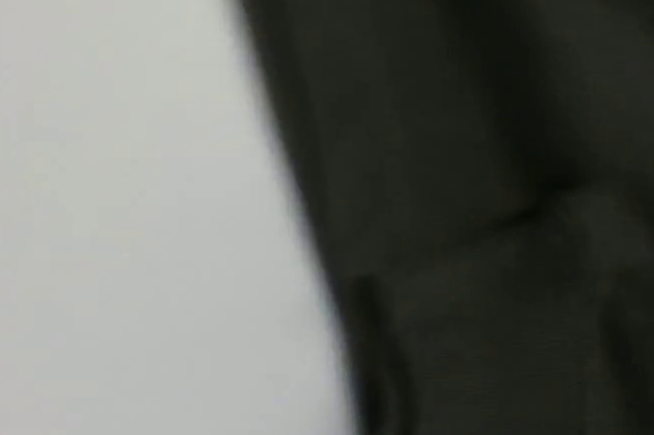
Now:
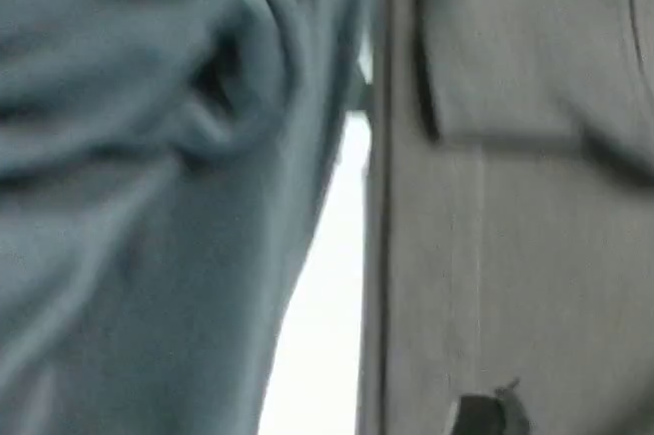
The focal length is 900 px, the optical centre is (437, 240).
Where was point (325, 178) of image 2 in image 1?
out of view
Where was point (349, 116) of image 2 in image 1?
out of view
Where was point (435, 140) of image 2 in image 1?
out of view
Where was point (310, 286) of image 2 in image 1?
out of view
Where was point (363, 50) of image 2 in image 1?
out of view
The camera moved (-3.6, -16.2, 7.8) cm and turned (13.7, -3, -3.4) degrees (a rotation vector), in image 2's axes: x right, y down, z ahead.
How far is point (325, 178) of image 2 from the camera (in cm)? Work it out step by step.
In image 1: out of view, so can't triangulate
Estimated depth ≈ 19.6 cm
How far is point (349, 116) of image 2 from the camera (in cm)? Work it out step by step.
In image 1: out of view, so can't triangulate
Estimated depth ≈ 20.2 cm
